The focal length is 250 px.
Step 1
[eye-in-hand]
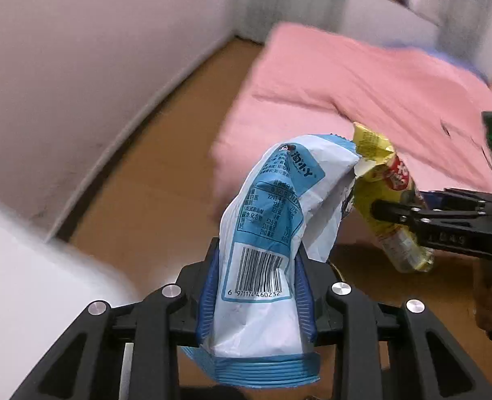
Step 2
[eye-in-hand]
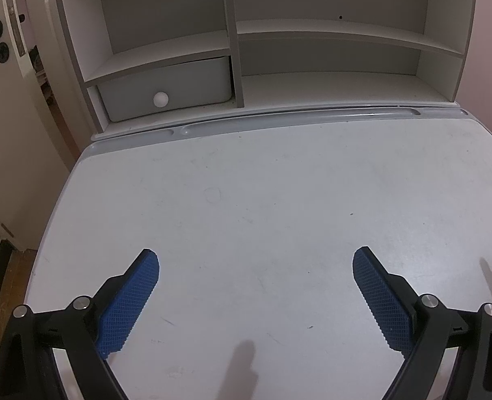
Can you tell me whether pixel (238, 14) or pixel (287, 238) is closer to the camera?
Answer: Pixel (287, 238).
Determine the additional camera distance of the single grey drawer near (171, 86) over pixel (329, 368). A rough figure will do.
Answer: About 21 centimetres.
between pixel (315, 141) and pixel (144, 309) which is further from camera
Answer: Pixel (315, 141).
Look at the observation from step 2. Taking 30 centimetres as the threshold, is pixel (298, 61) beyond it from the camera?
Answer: Yes.
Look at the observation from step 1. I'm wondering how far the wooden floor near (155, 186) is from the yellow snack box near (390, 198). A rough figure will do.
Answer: About 99 centimetres.
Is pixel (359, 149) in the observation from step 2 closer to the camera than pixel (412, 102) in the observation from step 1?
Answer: Yes.
